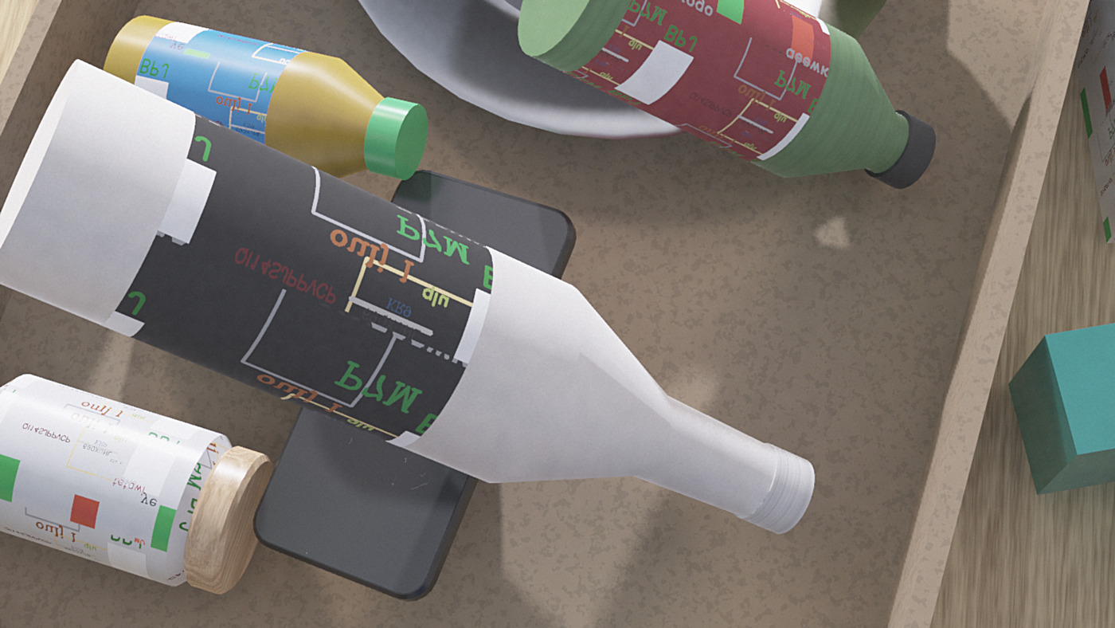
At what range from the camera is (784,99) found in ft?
2.321

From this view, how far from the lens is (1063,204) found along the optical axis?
0.788 m

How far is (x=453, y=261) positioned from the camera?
618 millimetres

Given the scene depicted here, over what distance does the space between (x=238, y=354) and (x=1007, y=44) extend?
15.31 inches

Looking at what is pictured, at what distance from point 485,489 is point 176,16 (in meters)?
0.256

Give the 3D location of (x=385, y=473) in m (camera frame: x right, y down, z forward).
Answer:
(-0.064, 0.060, 0.694)

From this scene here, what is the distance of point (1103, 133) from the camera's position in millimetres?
774

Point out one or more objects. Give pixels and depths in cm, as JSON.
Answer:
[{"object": "jar", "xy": [127, 486], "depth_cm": 68.9}]

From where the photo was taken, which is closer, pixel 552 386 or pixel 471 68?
pixel 552 386

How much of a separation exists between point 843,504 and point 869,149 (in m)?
0.142

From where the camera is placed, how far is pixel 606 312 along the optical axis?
0.772 meters

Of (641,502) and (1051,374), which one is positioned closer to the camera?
(1051,374)

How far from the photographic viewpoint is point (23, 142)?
74.6cm

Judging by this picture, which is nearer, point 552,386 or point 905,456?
point 552,386

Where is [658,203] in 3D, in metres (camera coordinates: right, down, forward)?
(0.043, -0.047, 0.788)

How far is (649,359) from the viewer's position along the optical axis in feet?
2.511

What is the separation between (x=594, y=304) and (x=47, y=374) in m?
0.229

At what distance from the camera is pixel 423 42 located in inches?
31.16
